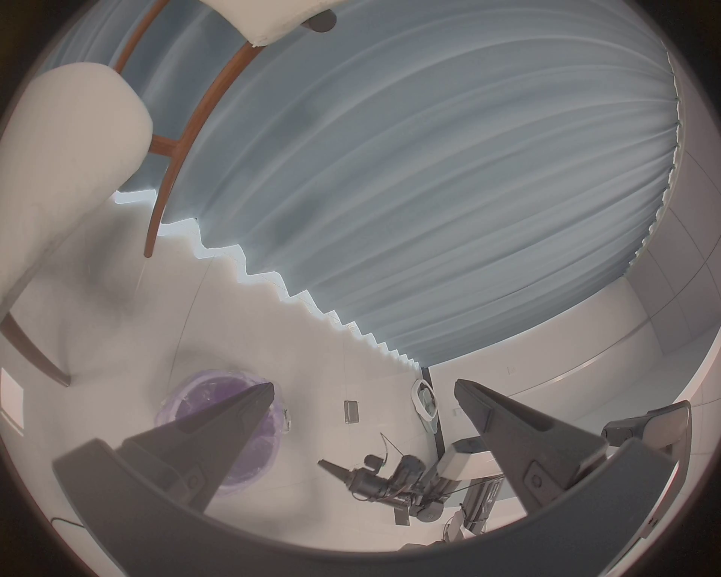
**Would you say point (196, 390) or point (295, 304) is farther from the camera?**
Comparing how far point (196, 390) and point (295, 304) are from the camera, the farther is point (295, 304).

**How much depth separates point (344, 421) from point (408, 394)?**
With point (344, 421) set to zero depth, point (408, 394) sits at 713 mm.

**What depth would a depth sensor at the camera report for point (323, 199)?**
The scene depth at point (323, 199) is 515 mm.

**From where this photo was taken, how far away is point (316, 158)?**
Relative to the camera, point (316, 158) sits at a depth of 443 mm.

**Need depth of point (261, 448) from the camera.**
Judging by eye, point (261, 448) is 294 mm from the camera.

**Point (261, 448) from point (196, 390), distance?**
Point (261, 448) and point (196, 390) are 172 mm apart.

